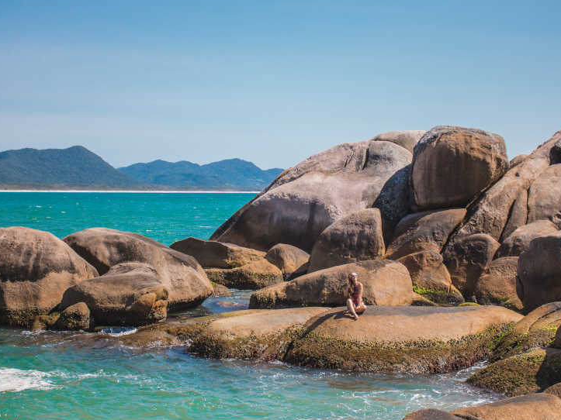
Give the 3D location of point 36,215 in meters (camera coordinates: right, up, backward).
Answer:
(-27.30, -0.57, -69.46)

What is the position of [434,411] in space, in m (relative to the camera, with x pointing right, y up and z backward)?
(1.67, -2.19, -6.72)

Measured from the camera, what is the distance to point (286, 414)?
31.1 feet

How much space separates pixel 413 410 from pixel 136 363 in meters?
5.44

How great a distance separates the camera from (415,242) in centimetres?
1804

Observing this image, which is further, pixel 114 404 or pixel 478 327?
pixel 478 327

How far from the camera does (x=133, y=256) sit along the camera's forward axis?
16755mm

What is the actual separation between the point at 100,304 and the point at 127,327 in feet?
2.65

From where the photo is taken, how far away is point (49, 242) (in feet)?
50.6

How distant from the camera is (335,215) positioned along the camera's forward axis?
21.9 meters

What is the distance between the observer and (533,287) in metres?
13.3

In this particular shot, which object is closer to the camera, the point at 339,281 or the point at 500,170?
the point at 339,281

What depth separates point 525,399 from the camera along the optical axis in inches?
292

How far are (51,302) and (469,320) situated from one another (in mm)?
9589

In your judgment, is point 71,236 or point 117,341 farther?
point 71,236

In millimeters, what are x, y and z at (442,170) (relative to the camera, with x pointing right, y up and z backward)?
(4965, 1222, -19008)

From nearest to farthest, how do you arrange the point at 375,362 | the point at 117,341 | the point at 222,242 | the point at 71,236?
the point at 375,362
the point at 117,341
the point at 71,236
the point at 222,242

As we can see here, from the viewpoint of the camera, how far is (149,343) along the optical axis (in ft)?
43.2

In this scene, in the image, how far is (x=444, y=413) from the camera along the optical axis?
22.0 ft

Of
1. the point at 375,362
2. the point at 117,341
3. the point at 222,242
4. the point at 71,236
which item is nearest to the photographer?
the point at 375,362

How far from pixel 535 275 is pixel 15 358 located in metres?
10.9

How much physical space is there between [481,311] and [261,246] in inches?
463

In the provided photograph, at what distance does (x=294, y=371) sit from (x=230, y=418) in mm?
2252
